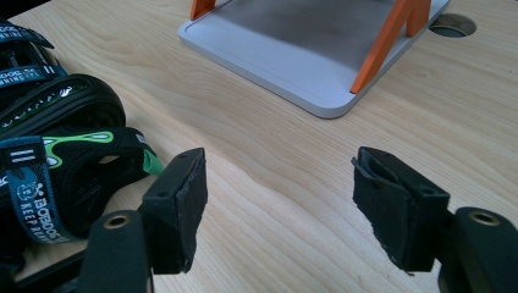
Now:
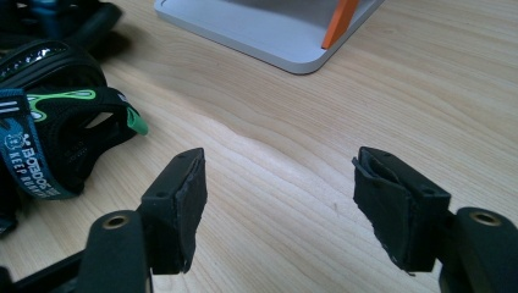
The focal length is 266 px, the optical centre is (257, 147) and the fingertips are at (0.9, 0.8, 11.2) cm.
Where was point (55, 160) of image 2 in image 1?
[66, 208]
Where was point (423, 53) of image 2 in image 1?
[460, 102]
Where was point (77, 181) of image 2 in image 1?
[87, 225]
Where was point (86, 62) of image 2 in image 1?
[107, 99]
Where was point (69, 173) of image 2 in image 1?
[79, 218]
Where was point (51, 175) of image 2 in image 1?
[61, 223]
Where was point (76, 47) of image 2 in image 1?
[98, 82]
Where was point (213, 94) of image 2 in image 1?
[232, 134]
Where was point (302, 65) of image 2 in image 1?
[329, 110]
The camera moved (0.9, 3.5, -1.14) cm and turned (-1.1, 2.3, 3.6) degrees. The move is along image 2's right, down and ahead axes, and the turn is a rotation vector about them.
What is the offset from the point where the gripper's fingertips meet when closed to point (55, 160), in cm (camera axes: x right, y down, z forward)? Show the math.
Same point in image 1: (66, 208)
Lens distortion: small
With the camera's turn undone = (66, 208) rotated by (1.1, -2.3, -3.6) degrees = (55, 217)
Disparity in y = 217 - 160 = 57 px
Pixels from centre = 217 - 147 = 70 px
Depth = (focal length · move down - pixels from centre · move ahead) / disparity = (266 · 3.5 - 70 · (-1.14)) / 57 = (931 - (-79.8)) / 57 = 1010.8 / 57 = 17.7 cm
Right of the camera ≈ -13.7 cm
Down from the camera ≈ 0.9 cm
Offset = (right, down, depth) - fingertips = (-13.7, 0.9, 17.7) - (0.9, 0.8, 11.2) = (-14.6, 0.1, 6.5) cm
Would the fingertips close on that exact spot? no
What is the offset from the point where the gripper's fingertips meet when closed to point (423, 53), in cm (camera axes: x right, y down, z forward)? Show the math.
Same point in image 1: (460, 102)
Lens distortion: small
With the camera's turn undone = (460, 102) rotated by (1.1, -2.3, -3.6) degrees = (441, 86)
Disparity in y = 86 - 53 = 33 px
Pixels from centre = 86 - 147 = -61 px
Depth = (focal length · move down - pixels from centre · move ahead) / disparity = (266 · 3.5 - (-61) · (-1.14)) / 33 = (931 - 69.54) / 33 = 861.46 / 33 = 26.1 cm
Right of the camera ≈ 16.4 cm
Down from the camera ≈ -9.4 cm
Offset = (right, down, depth) - fingertips = (16.4, -9.4, 26.1) - (0.9, 0.8, 11.2) = (15.5, -10.2, 14.9) cm
Would the fingertips close on that exact spot? no
